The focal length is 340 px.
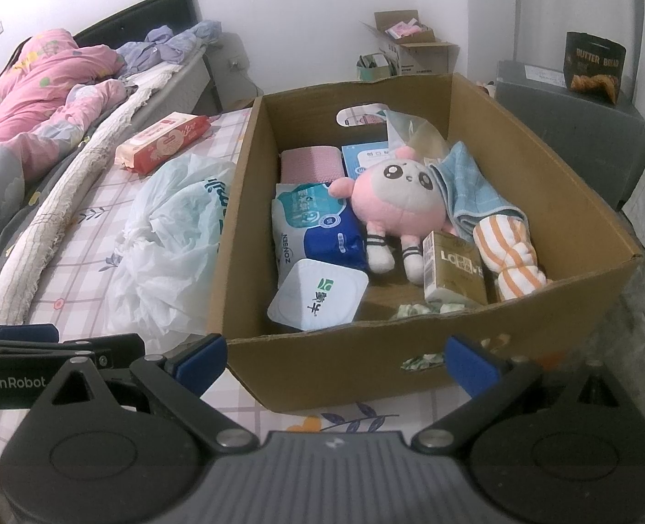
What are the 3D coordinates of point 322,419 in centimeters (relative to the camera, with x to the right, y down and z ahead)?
(-0.1, 12.2, 24.7)

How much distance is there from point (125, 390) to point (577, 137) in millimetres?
1258

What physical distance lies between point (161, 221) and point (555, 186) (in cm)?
34.9

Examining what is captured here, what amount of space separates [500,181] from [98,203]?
0.655 m

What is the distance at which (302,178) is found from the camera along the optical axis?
1.382 feet

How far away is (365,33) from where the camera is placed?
5.689 feet

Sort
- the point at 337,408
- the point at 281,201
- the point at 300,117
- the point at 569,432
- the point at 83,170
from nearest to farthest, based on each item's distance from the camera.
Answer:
the point at 569,432 → the point at 337,408 → the point at 281,201 → the point at 300,117 → the point at 83,170

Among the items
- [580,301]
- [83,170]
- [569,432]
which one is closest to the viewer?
[569,432]

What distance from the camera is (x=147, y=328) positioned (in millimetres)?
271

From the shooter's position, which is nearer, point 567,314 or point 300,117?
point 567,314

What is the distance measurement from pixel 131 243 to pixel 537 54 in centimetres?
176.0

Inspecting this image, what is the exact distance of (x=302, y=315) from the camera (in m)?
0.242

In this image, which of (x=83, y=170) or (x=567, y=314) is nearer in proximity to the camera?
(x=567, y=314)

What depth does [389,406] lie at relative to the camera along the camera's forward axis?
24.7cm

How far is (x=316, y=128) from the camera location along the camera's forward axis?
0.471m

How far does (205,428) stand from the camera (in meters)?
0.061

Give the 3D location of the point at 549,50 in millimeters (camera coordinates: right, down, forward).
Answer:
(1011, -964, 1073)

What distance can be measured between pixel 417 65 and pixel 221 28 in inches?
45.19

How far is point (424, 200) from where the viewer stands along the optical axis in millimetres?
309

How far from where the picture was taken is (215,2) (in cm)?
149.1

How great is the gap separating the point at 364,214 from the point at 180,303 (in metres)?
0.185

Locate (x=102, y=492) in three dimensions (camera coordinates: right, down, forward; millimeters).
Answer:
(-36, 37, 38)

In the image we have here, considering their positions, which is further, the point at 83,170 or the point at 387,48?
the point at 387,48
